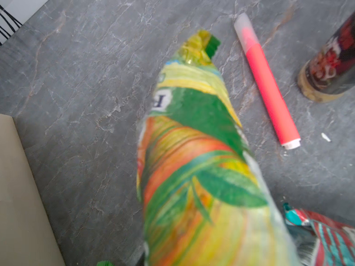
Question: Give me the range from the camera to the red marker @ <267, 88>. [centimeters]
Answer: 14.4 centimeters.

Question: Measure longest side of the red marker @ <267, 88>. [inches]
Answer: 5.3 inches.

